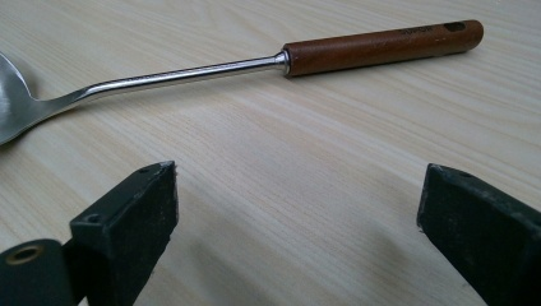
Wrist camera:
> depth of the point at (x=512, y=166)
about 0.126 meters
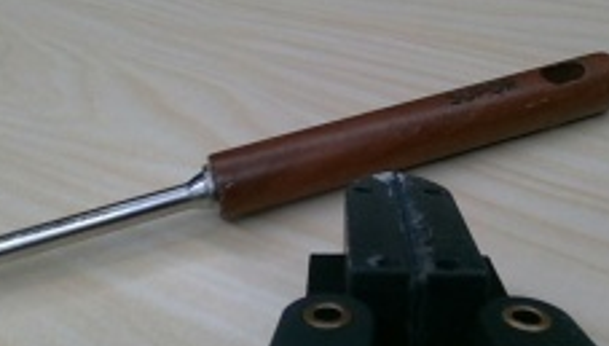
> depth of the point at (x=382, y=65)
about 0.200 meters
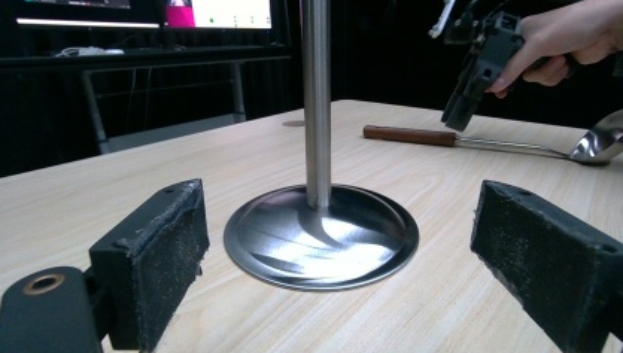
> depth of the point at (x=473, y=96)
about 0.393 meters
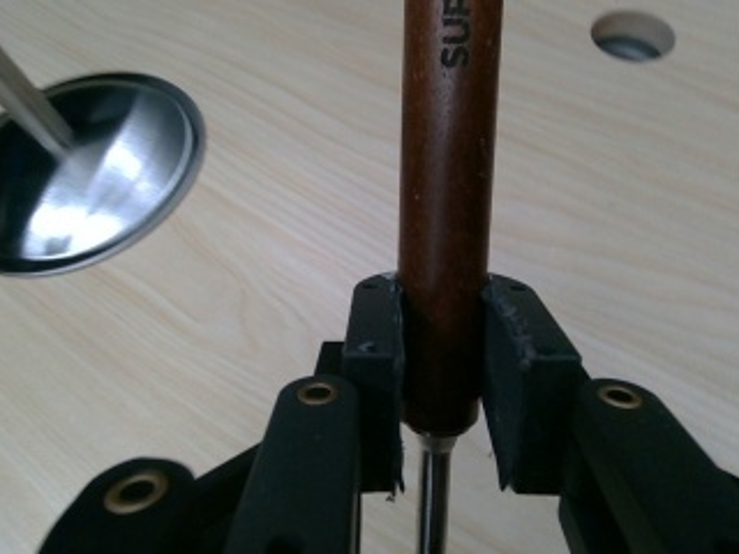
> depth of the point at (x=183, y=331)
about 0.233 meters
